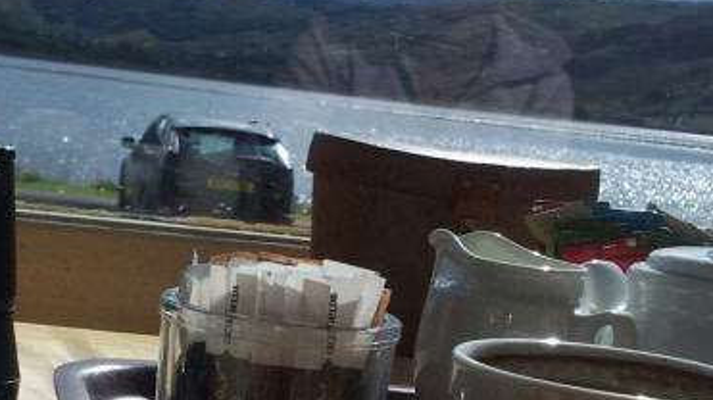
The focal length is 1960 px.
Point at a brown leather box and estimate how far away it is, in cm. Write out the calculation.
Position in the image: (417, 204)
Endpoints: (314, 220), (598, 185)
Apparent size = √((598 − 314)² + (220 − 185)²) = 286 px
True size ≈ 15.1 cm
Distance = focal length × true size ÷ apparent size = 1960 × 15.1 ÷ 286 = 103.5 cm
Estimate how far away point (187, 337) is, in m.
0.61
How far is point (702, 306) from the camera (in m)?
0.69
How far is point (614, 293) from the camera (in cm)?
74.3
